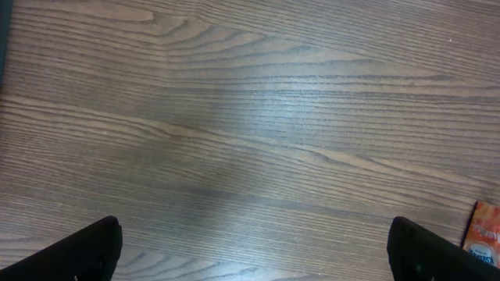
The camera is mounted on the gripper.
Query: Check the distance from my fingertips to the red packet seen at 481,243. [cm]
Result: 37.4 centimetres
